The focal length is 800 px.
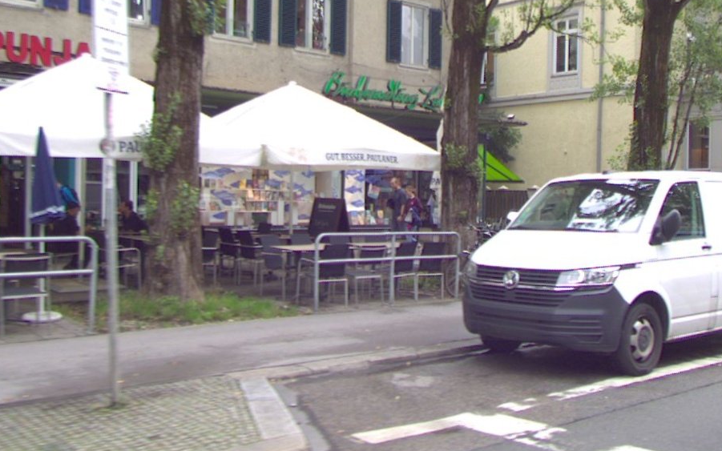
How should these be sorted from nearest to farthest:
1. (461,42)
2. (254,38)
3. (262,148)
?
(262,148) → (461,42) → (254,38)

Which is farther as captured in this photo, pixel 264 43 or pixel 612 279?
pixel 264 43

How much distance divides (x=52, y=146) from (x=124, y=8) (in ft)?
15.1

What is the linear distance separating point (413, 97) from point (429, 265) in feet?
29.6

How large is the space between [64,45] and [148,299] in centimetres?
664

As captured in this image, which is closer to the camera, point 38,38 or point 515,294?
point 515,294

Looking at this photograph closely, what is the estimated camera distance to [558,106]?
31370mm

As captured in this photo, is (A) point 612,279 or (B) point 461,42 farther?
(B) point 461,42

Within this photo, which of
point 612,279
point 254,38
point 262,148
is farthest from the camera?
point 254,38

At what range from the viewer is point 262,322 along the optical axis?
9.41 metres

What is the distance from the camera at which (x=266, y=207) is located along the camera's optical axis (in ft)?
61.3

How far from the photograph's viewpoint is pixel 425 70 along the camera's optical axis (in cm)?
2179

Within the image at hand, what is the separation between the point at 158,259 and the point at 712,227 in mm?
6471

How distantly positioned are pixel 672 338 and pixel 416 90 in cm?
1451

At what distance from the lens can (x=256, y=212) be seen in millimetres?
19289

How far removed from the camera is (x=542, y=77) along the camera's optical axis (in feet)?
105

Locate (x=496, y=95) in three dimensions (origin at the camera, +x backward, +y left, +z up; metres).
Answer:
(-33.73, -5.78, 5.32)

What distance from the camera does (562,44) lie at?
35061 millimetres

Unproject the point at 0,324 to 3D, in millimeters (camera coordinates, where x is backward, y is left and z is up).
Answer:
(-8119, 3672, -970)

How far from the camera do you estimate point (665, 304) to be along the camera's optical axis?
25.3 feet

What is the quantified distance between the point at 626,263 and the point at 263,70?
13007mm

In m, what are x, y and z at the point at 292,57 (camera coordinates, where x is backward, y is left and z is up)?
(-19.20, 1.68, 3.93)

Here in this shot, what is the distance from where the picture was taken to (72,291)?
1147 cm
